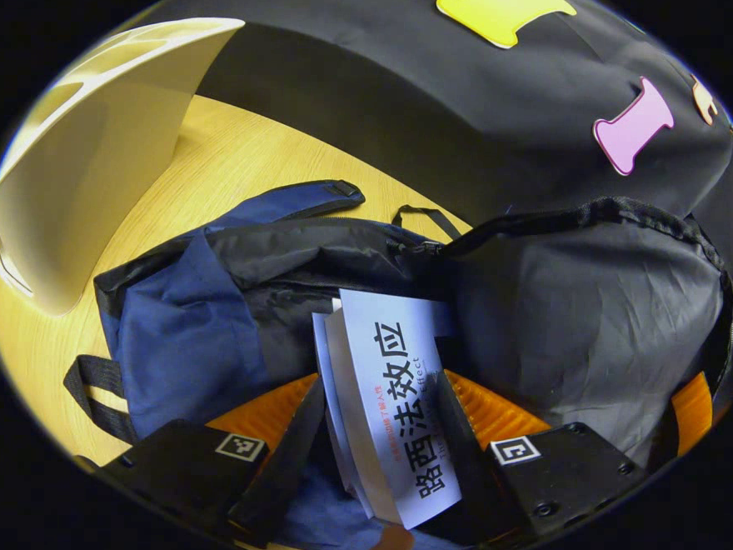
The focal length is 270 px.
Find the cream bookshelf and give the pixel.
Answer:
(82, 160)

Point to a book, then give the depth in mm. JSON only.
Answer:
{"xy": [398, 402], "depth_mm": 117}

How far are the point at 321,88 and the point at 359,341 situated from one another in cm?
38.7

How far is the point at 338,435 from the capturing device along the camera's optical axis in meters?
0.114

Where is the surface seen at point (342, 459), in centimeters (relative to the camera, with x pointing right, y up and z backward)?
(-1.5, -11.1, -10.7)

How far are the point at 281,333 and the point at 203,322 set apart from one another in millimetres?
53

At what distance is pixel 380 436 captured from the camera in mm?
101

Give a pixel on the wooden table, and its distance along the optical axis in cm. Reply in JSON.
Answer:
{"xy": [232, 160], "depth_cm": 25.0}

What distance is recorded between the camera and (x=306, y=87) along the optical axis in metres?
0.285

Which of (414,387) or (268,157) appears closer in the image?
(414,387)

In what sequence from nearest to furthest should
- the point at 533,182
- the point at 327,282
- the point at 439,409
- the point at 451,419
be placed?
the point at 451,419
the point at 439,409
the point at 327,282
the point at 533,182

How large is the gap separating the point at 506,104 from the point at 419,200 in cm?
25.7

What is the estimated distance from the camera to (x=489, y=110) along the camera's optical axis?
0.290 m

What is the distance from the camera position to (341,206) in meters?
0.304

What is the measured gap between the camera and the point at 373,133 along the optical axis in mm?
366

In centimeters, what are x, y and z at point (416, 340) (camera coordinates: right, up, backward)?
(2.8, -4.2, -14.3)

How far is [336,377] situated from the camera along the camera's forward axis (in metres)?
0.128

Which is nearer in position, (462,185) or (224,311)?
(224,311)

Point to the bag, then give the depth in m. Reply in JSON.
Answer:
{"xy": [191, 335], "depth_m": 0.124}

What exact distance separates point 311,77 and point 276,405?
423mm

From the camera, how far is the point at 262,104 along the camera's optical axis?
11.99 inches
